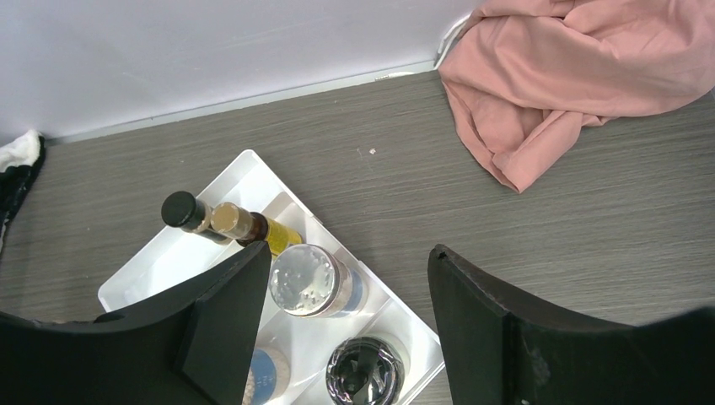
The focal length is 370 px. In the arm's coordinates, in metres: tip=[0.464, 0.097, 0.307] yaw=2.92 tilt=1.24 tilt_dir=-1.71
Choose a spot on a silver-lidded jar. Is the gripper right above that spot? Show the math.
Silver-lidded jar: at (319, 288)
Going straight down, the gripper lands at: (401, 307)
Offset right in the image ~ -0.053 m
Offset up in the image ~ 0.004 m
Image right, in the arm's axes = (cos(yaw), sin(yaw)) = (cos(2.92), sin(2.92)) = (-0.976, 0.220)
Image up, in the arm's axes = (-sin(yaw), cos(yaw)) = (-0.220, -0.976)
Move = offset right * image right + offset up * image up = -0.053 * (-0.976, 0.220) + 0.004 * (-0.220, -0.976) = (0.051, -0.016) m
New position = tip + move = (0.464, 0.097) + (0.051, -0.016) = (0.515, 0.081) m
Length of the move = sqrt(0.051**2 + (-0.016)**2) = 0.053 m
Lined up (within 0.02 m)? 0.053 >= 0.02, so no
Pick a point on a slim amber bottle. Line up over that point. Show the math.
Slim amber bottle: at (239, 224)
Going straight down, the gripper lands at: (401, 307)
Offset right in the image ~ -0.128 m
Offset up in the image ~ 0.062 m
Image right, in the arm's axes = (cos(yaw), sin(yaw)) = (cos(2.92), sin(2.92)) = (-0.976, 0.220)
Image up, in the arm's axes = (-sin(yaw), cos(yaw)) = (-0.220, -0.976)
Move = offset right * image right + offset up * image up = -0.128 * (-0.976, 0.220) + 0.062 * (-0.220, -0.976) = (0.111, -0.089) m
New position = tip + move = (0.464, 0.097) + (0.111, -0.089) = (0.575, 0.008) m
Length of the move = sqrt(0.111**2 + (-0.089)**2) = 0.142 m
Lined up before the move (within 0.02 m)? 0.142 >= 0.02, so no
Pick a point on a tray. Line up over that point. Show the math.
Tray: at (177, 255)
Going straight down, the gripper lands at: (401, 307)
Offset right in the image ~ -0.300 m
Offset up in the image ~ 0.075 m
Image right, in the arm's axes = (cos(yaw), sin(yaw)) = (cos(2.92), sin(2.92)) = (-0.976, 0.220)
Image up, in the arm's axes = (-sin(yaw), cos(yaw)) = (-0.220, -0.976)
Move = offset right * image right + offset up * image up = -0.300 * (-0.976, 0.220) + 0.075 * (-0.220, -0.976) = (0.276, -0.139) m
New position = tip + move = (0.464, 0.097) + (0.276, -0.139) = (0.740, -0.042) m
Length of the move = sqrt(0.276**2 + (-0.139)**2) = 0.309 m
Lined up before the move (within 0.02 m)? 0.309 >= 0.02, so no
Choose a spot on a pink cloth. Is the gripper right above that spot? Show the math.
Pink cloth: at (557, 65)
Going straight down, the gripper lands at: (401, 307)
Offset right in the image ~ 0.174 m
Offset up in the image ~ 0.229 m
Image right, in the arm's axes = (cos(yaw), sin(yaw)) = (cos(2.92), sin(2.92)) = (-0.976, 0.220)
Image up, in the arm's axes = (-sin(yaw), cos(yaw)) = (-0.220, -0.976)
Move = offset right * image right + offset up * image up = 0.174 * (-0.976, 0.220) + 0.229 * (-0.220, -0.976) = (-0.220, -0.185) m
New position = tip + move = (0.464, 0.097) + (-0.220, -0.185) = (0.244, -0.088) m
Length of the move = sqrt((-0.220)**2 + (-0.185)**2) = 0.287 m
Lined up (within 0.02 m)? 0.287 >= 0.02, so no
